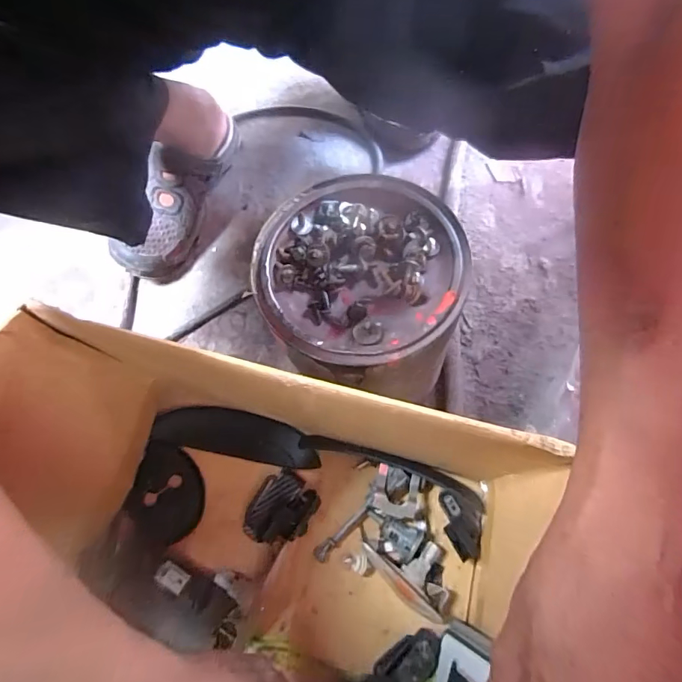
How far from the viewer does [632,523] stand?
0.589 ft

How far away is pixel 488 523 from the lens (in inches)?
14.63

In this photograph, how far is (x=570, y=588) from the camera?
18.6cm

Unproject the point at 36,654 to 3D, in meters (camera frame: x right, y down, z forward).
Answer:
(-0.141, 0.144, 0.216)

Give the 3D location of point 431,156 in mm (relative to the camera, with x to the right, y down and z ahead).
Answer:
(129, -266, 601)

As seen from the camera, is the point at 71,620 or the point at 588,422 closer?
the point at 588,422

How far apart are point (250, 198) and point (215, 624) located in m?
0.484

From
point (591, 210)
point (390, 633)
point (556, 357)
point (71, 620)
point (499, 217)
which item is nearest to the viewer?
point (591, 210)

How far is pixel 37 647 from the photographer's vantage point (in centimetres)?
21.7

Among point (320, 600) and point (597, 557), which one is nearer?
point (597, 557)

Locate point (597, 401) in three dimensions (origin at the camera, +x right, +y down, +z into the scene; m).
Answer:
(0.114, 0.026, 0.195)

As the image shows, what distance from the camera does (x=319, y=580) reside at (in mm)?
395

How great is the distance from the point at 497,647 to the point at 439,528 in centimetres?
18.6

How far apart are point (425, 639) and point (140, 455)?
27.8 centimetres

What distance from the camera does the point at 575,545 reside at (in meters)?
0.189

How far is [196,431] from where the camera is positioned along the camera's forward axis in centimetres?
42.4

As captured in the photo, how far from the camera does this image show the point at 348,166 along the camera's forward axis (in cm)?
59.9

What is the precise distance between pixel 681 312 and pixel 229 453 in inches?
14.38

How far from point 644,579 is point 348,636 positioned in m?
0.272

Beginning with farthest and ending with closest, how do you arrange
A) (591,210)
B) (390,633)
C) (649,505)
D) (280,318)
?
(390,633)
(280,318)
(591,210)
(649,505)

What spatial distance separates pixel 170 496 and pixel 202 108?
1.428ft

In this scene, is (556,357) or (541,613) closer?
(541,613)

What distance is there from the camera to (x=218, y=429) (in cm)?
42.8
